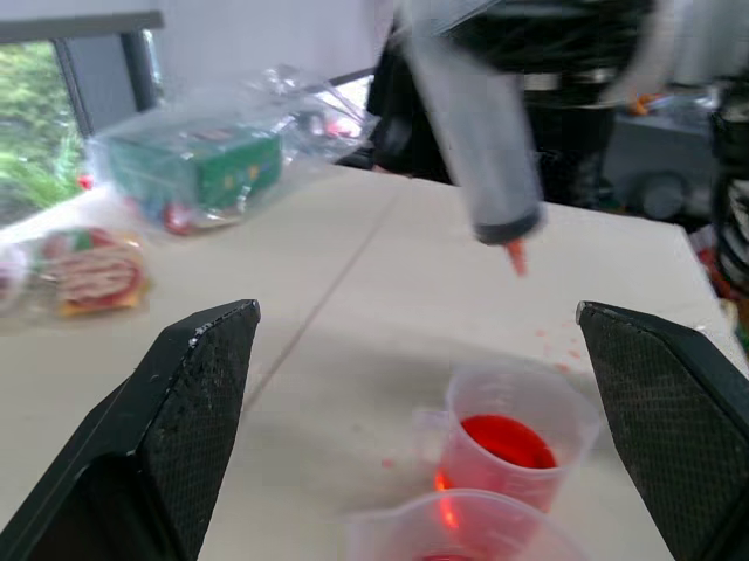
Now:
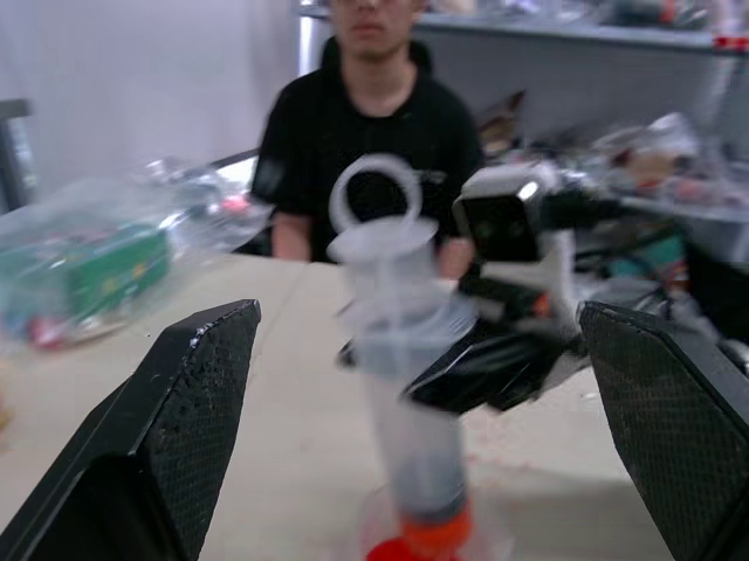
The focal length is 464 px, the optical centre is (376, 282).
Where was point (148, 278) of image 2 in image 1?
[261, 180]
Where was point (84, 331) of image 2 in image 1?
[208, 220]
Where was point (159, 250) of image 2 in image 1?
[273, 154]
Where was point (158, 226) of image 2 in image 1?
[272, 130]
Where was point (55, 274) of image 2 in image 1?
[184, 166]
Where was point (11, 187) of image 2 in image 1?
[144, 94]
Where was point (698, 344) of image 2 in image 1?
on the gripper
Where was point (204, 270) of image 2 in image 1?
[310, 178]
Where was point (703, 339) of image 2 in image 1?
on the gripper
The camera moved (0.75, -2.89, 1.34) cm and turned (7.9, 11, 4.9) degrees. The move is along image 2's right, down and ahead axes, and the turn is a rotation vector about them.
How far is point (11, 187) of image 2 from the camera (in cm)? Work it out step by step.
Match in image 1: (144, 94)
Lens distortion: too large to triangulate
Depth ~ 71.1 cm
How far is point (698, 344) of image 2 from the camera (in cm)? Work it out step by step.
Match in image 1: it moves with the camera, so can't triangulate
Depth ~ 7.1 cm
